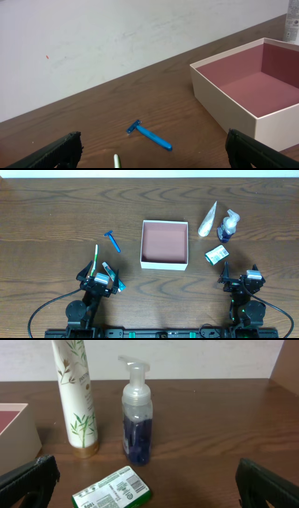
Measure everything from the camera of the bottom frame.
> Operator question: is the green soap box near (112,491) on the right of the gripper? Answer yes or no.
No
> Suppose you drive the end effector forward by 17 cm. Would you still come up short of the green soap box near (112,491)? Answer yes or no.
No
